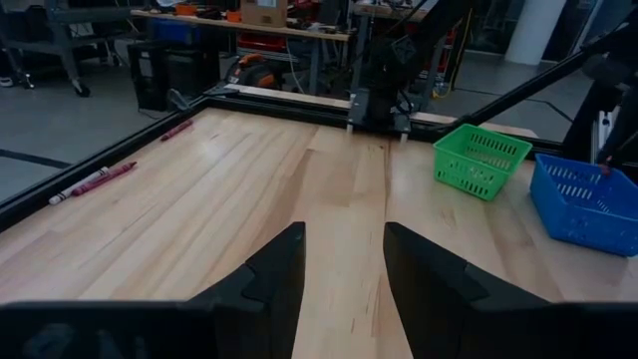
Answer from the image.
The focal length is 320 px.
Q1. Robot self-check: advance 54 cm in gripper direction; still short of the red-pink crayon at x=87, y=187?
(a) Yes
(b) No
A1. (b) No

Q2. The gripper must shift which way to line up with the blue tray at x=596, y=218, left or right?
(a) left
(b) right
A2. (b) right

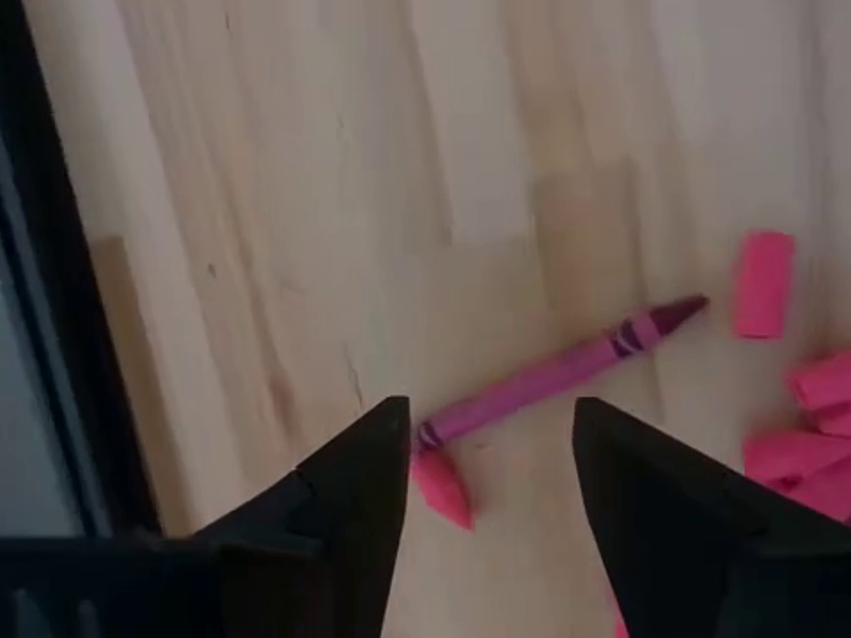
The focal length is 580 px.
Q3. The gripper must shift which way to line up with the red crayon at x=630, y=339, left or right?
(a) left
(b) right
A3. (b) right

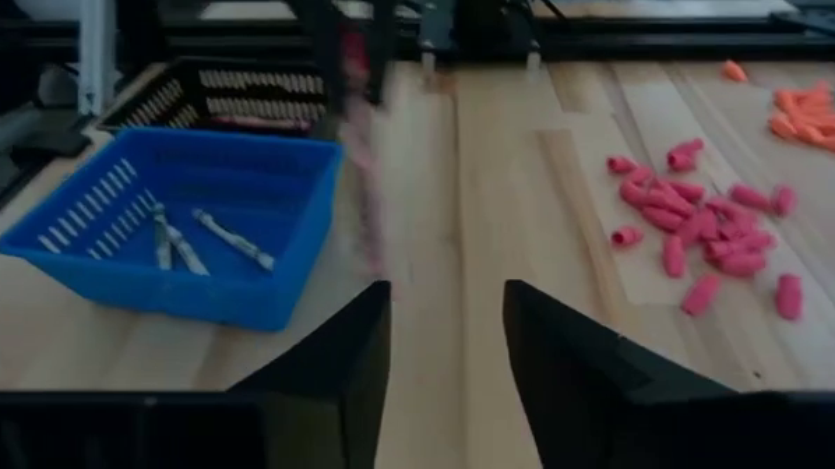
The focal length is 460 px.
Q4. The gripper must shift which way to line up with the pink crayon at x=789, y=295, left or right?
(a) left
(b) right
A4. (b) right

